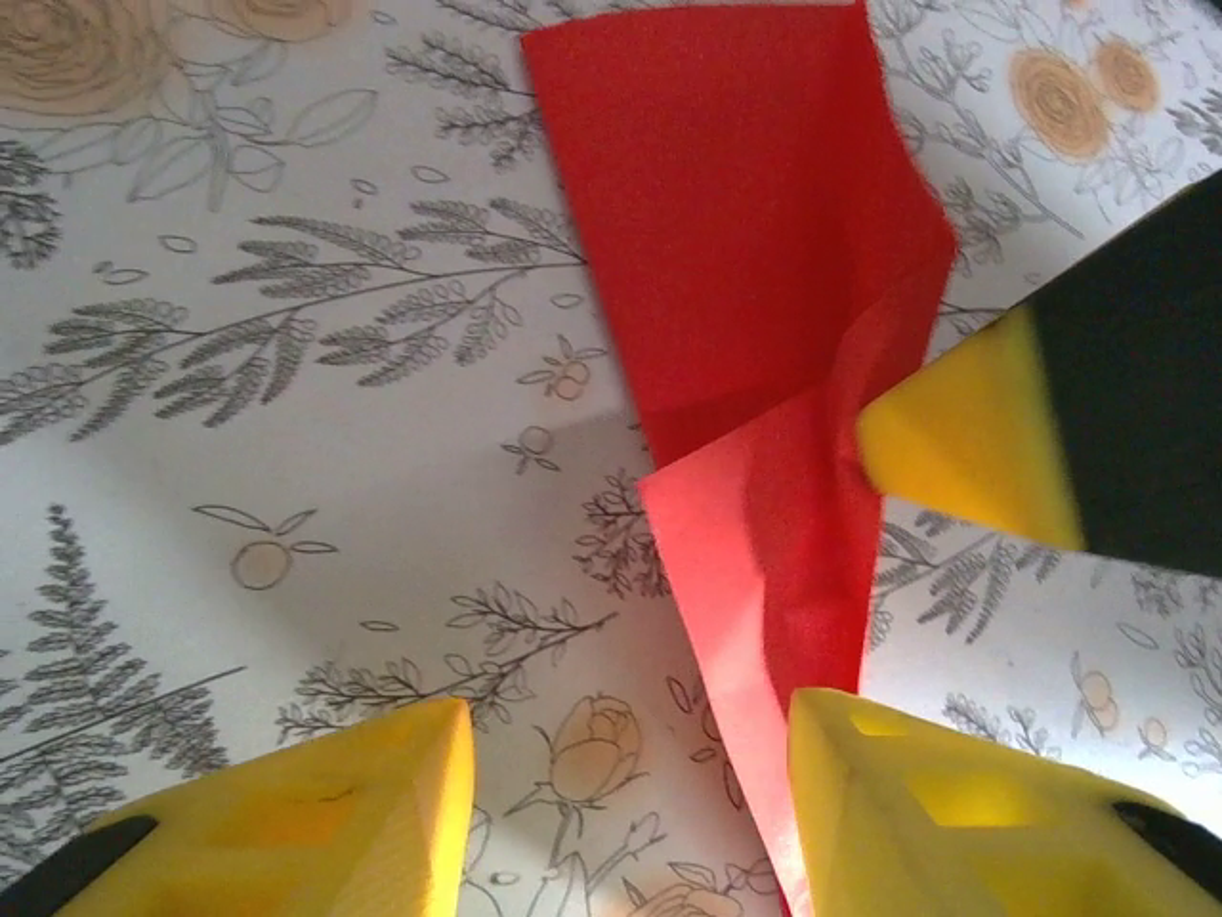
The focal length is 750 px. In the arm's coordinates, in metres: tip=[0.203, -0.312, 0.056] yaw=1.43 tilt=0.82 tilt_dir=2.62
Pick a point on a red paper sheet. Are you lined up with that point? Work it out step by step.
Red paper sheet: pixel (770, 243)
Where the gripper would land, going straight down: (542, 720)
Gap right in the picture ≈ 0.050 m
Gap up in the picture ≈ 0.103 m
Picture right, in the arm's axes = (cos(yaw), sin(yaw)) = (cos(1.43), sin(1.43)) = (0.140, 0.990)
Picture up, in the arm's axes = (-sin(yaw), cos(yaw)) = (-0.990, 0.140)
Move = gap right · picture right + gap up · picture up = 0.050 · (0.140, 0.990) + 0.103 · (-0.990, 0.140) = (-0.095, 0.064) m
Goal = tip + move = (0.203, -0.312) + (-0.095, 0.064) = (0.108, -0.248) m
Length of the move = √((-0.095)² + 0.064²) = 0.115 m
Lined up (within 0.02 m)? 0.115 ≥ 0.02, so no
